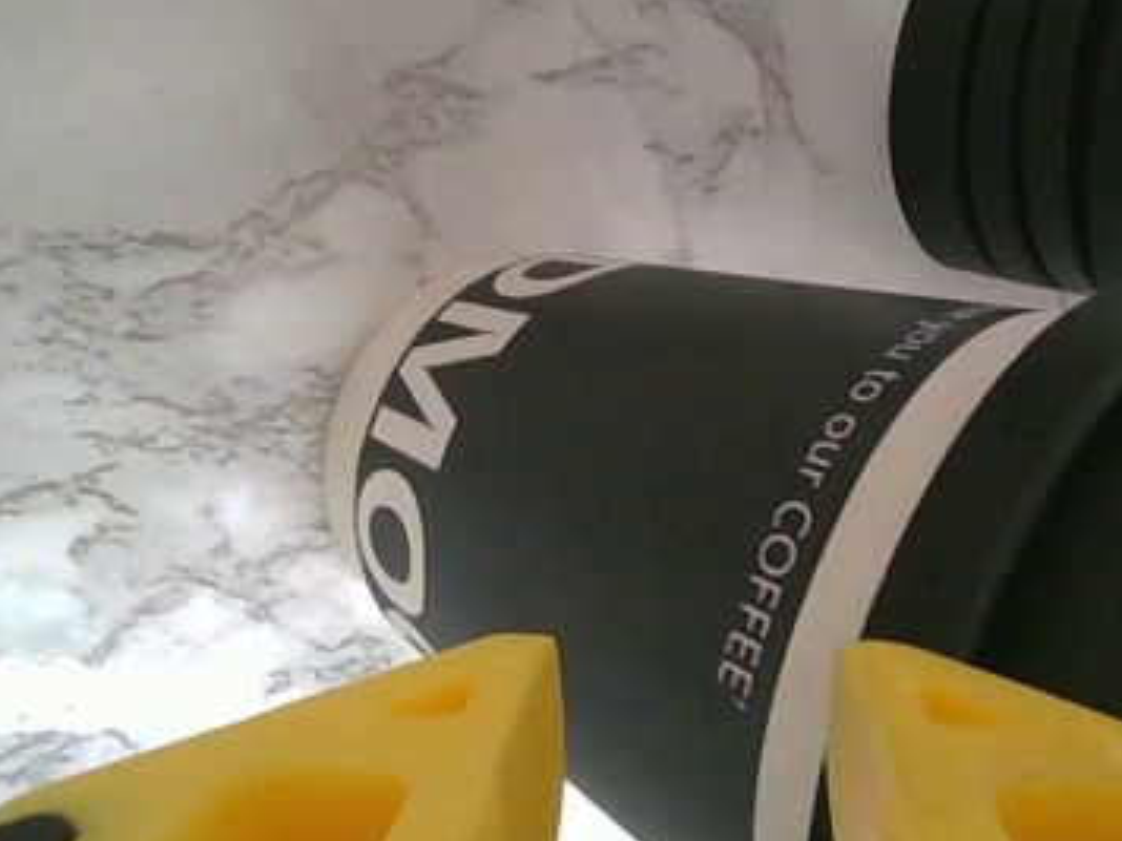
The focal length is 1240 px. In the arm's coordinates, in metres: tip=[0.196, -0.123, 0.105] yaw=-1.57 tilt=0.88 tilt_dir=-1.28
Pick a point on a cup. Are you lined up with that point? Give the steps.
Cup: pixel (710, 480)
Where the gripper would land if lowered straight down: (131, 396)
Error right in the image ≈ 0.024 m
Error up in the image ≈ 0.005 m, after correcting for the viewing angle (in raw pixels, the point is below the landing spot)
Image right, in the arm's axes = (cos(yaw), sin(yaw)) = (cos(-1.57), sin(-1.57)) = (0.001, -1.000)
Image up, in the arm's axes = (-sin(yaw), cos(yaw)) = (1.000, 0.001)
Move = error right * image right + error up * image up = 0.024 * (0.001, -1.000) + 0.005 * (1.000, 0.001) = (0.005, -0.024) m
Target = tip + move = (0.196, -0.123) + (0.005, -0.024) = (0.201, -0.147) m
Length of the move = sqrt(0.005^2 + (-0.024)^2) = 0.025 m
Lined up (within 0.02 m)? 0.025 >= 0.02, so no
